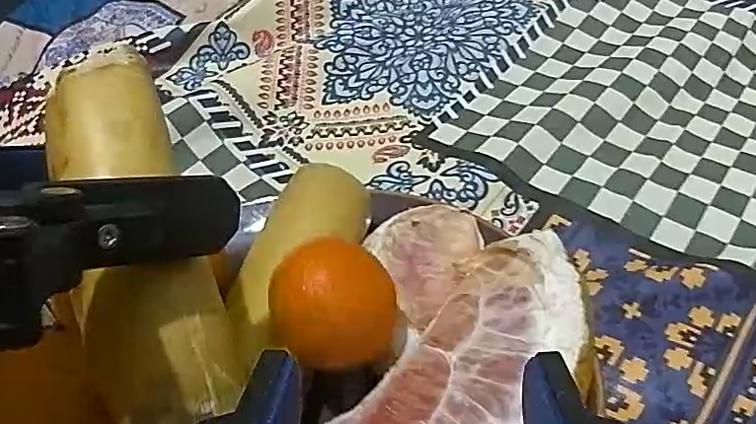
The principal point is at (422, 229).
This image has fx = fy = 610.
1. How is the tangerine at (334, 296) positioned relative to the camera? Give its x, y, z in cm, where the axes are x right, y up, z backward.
(-1.9, -1.9, -15.7)
